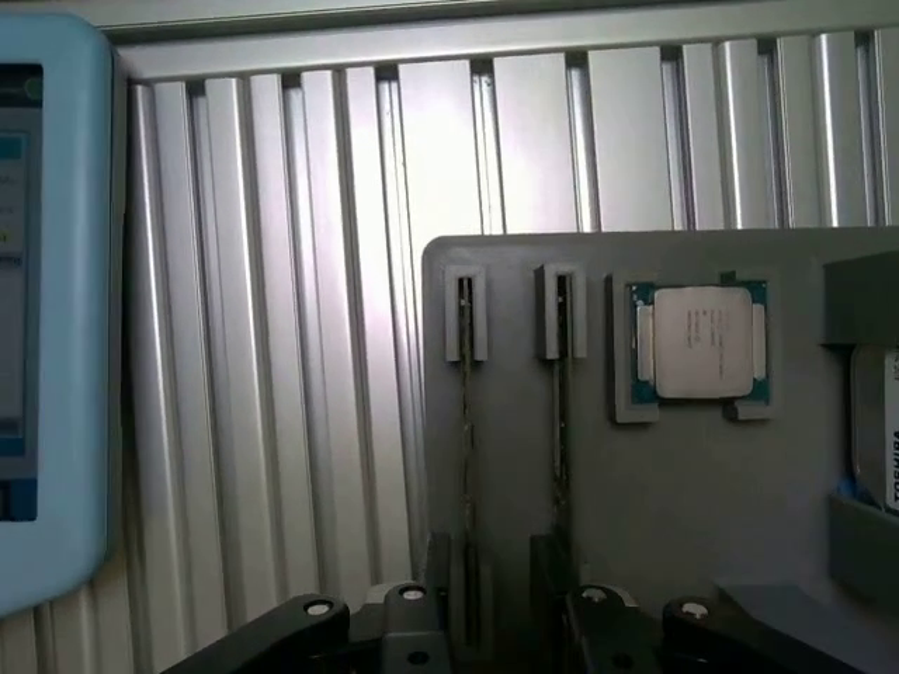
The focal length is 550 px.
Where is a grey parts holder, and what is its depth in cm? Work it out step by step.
Pixel: (694, 499)
Edge pixels: (424, 448), (844, 439)
Size in pixels = √((844 − 424)² + (448 − 439)²) = 420 px
True size ≈ 17.0 cm
Depth = focal length × true size ÷ size in pixels = 550 × 17.0 ÷ 420 = 22.3 cm
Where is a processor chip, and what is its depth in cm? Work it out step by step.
Pixel: (704, 354)
Edge pixels: (705, 287), (705, 398)
Size in pixels = 398 − 287 = 111 px
True size ≈ 4.2 cm
Depth = focal length × true size ÷ size in pixels = 550 × 4.2 ÷ 111 = 20.8 cm
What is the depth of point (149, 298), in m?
0.234
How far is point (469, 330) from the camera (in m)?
0.203
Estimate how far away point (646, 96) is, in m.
0.231
